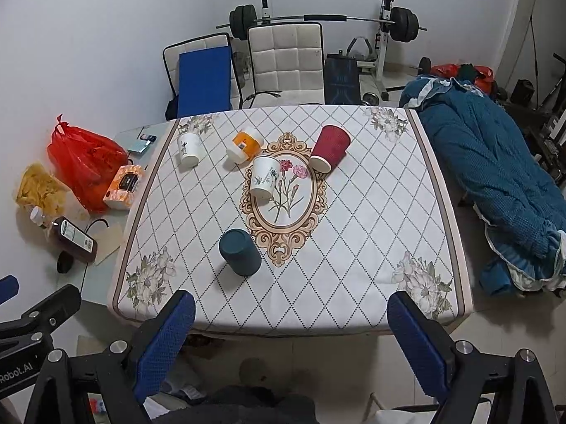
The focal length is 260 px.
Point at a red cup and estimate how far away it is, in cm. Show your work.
Location: (334, 140)
Edge pixels: (315, 143), (344, 156)
Apparent size = sqrt((344 - 315)**2 + (156 - 143)**2) = 32 px
Real size ~ 8.0 cm
Distance from the camera = focal length * real size / apparent size = 260 * 8.0 / 32 = 65.0 cm
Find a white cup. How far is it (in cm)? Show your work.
Location: (265, 170)
Edge pixels: (262, 198), (267, 156)
Apparent size = sqrt((267 - 262)**2 + (198 - 156)**2) = 42 px
Real size ~ 10.6 cm
Distance from the camera = focal length * real size / apparent size = 260 * 10.6 / 42 = 65.6 cm
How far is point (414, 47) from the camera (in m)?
1.910
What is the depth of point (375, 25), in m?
1.729
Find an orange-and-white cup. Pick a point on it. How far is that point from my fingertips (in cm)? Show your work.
Where the fingertips would meet: pixel (291, 292), depth ~ 12.9 cm
Orange-and-white cup: pixel (247, 144), depth ~ 65.1 cm
Ahead = object depth - fingertip depth = 65.1 - 12.9 = 52.2 cm
Right of the fingertips ~ -11.5 cm
Down from the fingertips ~ -24.5 cm
Distance = sqrt(ahead**2 + right**2 + down**2) = sqrt(52.2**2 + (-11.5)**2 + (-24.5)**2) = 58.8 cm
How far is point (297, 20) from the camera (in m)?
1.641
